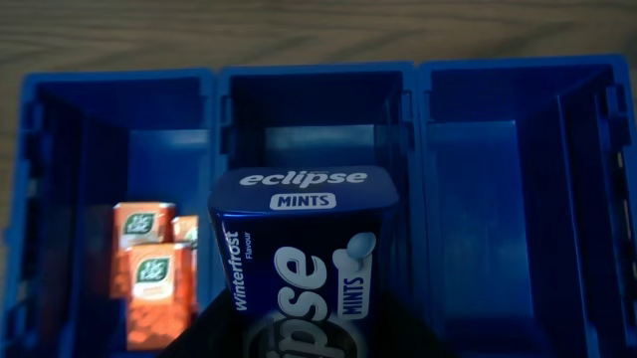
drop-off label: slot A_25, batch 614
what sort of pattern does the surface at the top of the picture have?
it has a brown, streaky wood grain.
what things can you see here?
a blue pack of eclipse mints, some orange tic tac boxes and three blue bins on a wooden surface.
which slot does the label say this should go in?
it should go in slot A_25.
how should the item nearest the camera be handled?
grip it firmly by the sides, keep it upright
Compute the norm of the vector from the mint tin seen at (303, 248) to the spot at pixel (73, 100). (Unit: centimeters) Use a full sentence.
The 3D distance between the mint tin seen at (303, 248) and the spot at pixel (73, 100) comes to 19.1 cm.
